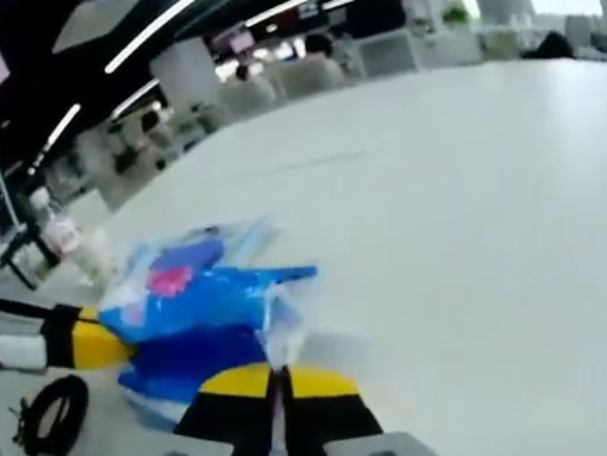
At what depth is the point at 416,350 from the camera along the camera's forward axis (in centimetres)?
14.9

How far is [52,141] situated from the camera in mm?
3770

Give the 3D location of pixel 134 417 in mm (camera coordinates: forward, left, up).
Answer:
(159, 121, -141)

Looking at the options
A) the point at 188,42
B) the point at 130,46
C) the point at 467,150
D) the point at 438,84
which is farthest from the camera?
the point at 188,42

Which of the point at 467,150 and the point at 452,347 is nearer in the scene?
the point at 452,347

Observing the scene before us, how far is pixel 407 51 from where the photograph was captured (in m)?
1.708

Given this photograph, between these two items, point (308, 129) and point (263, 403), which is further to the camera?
point (308, 129)

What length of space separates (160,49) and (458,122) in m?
5.582

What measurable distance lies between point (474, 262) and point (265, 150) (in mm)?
501

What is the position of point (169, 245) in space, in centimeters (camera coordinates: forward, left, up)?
(36.0, 17.4, -2.3)

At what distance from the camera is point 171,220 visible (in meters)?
0.477

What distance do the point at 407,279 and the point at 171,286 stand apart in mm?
164

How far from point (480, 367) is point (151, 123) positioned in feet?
11.709

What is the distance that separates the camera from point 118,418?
0.160 meters

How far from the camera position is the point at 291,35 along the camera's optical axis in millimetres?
2821

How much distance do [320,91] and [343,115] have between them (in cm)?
178.5

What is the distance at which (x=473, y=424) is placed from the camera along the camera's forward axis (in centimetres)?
10.0

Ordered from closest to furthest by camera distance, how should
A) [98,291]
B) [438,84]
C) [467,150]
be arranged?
1. [467,150]
2. [98,291]
3. [438,84]

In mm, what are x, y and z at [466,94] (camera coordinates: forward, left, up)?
(482, -329, 262)

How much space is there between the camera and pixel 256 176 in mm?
483

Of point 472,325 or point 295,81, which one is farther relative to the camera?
point 295,81

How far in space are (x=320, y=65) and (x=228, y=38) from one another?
5.549ft

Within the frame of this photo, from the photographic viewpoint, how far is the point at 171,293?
7.19 inches
